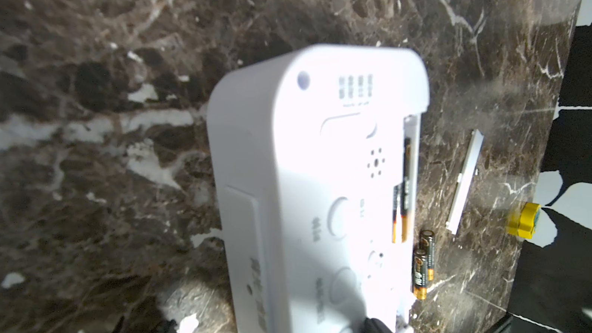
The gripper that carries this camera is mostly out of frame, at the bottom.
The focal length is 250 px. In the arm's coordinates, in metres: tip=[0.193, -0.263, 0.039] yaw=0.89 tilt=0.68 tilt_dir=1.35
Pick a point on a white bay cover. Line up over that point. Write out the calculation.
White bay cover: pixel (464, 187)
Where the gripper would land: (265, 329)
Offset right in the image: about 0.257 m
Offset up in the image: about 0.020 m
Image right, in the arm's axes = (cos(yaw), sin(yaw)) = (cos(0.89), sin(0.89)) = (0.629, 0.777)
Image up, in the arm's axes = (-sin(yaw), cos(yaw)) = (-0.777, 0.629)
Move = offset right * image right + offset up * image up = 0.257 * (0.629, 0.777) + 0.020 * (-0.777, 0.629) = (0.146, 0.212) m
Goal = tip + move = (0.193, -0.263) + (0.146, 0.212) = (0.339, -0.051) m
Length of the move = sqrt(0.146^2 + 0.212^2) = 0.257 m
Lined up already (within 0.02 m)? 0.257 >= 0.02, so no
